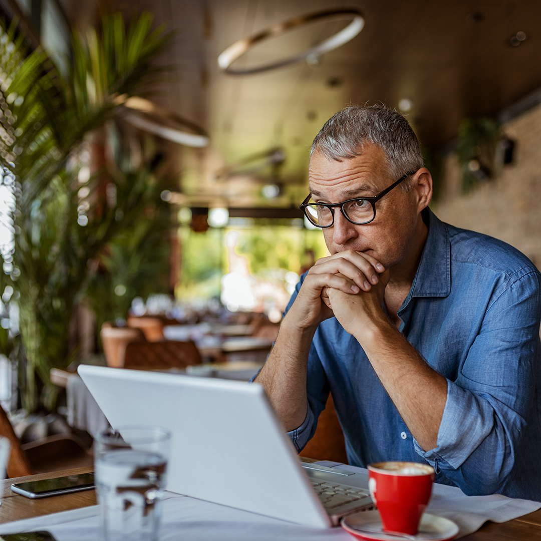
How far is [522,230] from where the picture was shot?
714cm

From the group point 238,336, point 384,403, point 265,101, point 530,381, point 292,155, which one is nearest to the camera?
point 530,381

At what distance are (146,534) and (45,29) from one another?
17.8 feet

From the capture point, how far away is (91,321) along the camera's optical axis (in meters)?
7.42

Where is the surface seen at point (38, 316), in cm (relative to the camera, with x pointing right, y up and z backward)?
(-130, -26, -324)

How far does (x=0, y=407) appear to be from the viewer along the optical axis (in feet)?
4.18

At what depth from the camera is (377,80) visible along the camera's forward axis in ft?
22.3

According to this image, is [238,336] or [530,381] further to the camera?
[238,336]

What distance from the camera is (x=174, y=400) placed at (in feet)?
2.29

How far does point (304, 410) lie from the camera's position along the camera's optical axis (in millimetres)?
1249

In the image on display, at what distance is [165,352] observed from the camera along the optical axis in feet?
10.3

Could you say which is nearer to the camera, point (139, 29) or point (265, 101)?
point (139, 29)

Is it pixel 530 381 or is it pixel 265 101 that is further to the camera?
pixel 265 101

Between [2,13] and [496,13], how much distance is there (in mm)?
3989

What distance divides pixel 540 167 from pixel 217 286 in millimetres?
10793

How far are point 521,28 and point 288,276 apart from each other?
12.1 metres

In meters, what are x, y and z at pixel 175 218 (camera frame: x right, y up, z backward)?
(-2.29, 1.26, -13.91)

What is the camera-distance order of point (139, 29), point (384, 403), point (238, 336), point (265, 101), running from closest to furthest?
point (384, 403) → point (139, 29) → point (238, 336) → point (265, 101)

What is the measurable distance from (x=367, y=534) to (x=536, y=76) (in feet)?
22.9

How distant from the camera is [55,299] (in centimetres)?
337

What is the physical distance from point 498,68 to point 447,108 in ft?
4.68

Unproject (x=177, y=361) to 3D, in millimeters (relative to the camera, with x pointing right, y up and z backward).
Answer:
(-506, -498, -3146)

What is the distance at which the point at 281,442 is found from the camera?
2.07ft
